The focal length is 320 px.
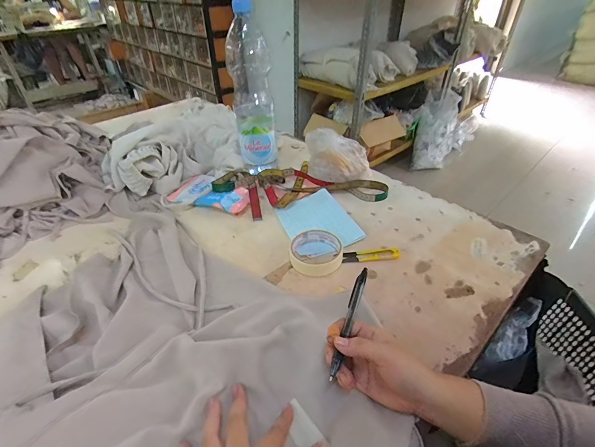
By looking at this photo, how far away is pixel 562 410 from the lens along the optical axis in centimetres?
31.6

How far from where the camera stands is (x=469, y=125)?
244.4cm

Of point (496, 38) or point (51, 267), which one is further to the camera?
point (496, 38)

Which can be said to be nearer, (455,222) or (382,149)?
(455,222)

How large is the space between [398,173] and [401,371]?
1900 mm

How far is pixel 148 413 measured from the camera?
318 millimetres

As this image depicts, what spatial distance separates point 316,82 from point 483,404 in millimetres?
1709

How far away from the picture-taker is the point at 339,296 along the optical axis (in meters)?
0.459

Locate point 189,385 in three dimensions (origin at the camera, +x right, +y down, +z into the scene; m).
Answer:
(-0.118, 0.178, 0.350)

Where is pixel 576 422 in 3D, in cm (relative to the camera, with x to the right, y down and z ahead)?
(26.7, 19.0, 30.5)

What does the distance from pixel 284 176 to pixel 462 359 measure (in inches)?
18.22

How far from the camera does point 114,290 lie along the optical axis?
0.468m

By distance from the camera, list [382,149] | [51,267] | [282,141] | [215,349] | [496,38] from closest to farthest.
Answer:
[215,349] < [51,267] < [282,141] < [382,149] < [496,38]

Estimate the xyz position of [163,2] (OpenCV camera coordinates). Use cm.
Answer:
(-92.0, -151.6, 218.9)

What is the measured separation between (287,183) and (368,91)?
1230 mm

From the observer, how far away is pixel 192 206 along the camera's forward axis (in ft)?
2.110

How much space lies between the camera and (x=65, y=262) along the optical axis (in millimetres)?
537

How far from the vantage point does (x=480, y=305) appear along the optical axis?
1.470 feet

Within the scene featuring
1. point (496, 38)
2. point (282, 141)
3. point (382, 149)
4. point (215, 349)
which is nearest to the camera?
point (215, 349)

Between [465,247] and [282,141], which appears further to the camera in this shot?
[282,141]

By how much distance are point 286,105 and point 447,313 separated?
2028 millimetres

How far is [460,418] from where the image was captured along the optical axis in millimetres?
311

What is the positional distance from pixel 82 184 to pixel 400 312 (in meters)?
0.639
